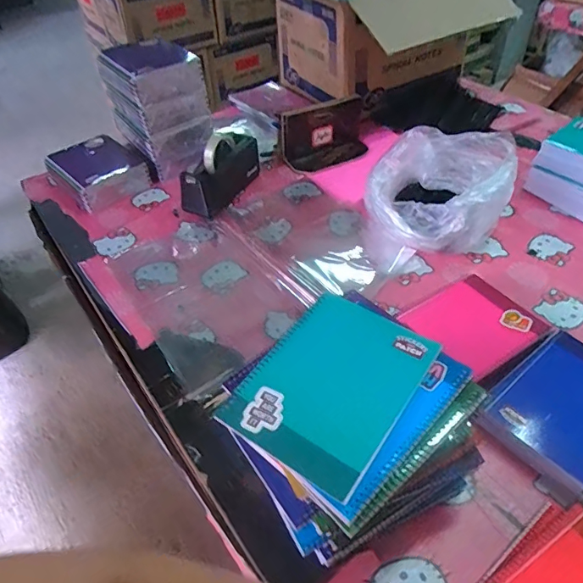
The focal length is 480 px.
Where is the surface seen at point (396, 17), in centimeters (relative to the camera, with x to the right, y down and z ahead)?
(25.1, -65.7, 114.2)

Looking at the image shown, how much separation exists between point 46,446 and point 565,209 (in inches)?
68.58

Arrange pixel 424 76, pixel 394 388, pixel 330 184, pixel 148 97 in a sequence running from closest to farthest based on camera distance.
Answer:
1. pixel 394 388
2. pixel 148 97
3. pixel 330 184
4. pixel 424 76

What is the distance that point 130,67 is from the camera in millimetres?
1212

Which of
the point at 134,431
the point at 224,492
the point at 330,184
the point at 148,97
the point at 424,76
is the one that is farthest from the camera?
the point at 134,431

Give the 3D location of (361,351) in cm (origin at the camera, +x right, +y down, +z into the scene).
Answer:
(7.4, 6.3, 50.3)

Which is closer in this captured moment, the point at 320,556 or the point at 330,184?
the point at 320,556

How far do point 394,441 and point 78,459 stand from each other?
152.7 centimetres

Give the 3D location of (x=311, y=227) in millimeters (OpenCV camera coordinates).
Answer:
(42, -133, 994)

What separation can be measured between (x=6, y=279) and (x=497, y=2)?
2.380m

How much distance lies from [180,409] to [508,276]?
604 millimetres

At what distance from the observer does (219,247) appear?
102.6cm

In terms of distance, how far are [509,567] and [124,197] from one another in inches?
39.03

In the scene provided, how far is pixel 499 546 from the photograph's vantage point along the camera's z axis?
21.05 inches

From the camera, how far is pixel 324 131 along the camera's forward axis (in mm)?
1158

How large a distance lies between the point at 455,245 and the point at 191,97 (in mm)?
654

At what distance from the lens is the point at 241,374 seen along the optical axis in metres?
0.498

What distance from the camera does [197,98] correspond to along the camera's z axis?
1.076 meters

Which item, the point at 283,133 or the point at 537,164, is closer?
the point at 537,164

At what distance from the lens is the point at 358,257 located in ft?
3.004

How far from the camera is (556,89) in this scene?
2370mm

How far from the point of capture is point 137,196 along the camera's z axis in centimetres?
109.0

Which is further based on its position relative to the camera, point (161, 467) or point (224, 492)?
point (161, 467)
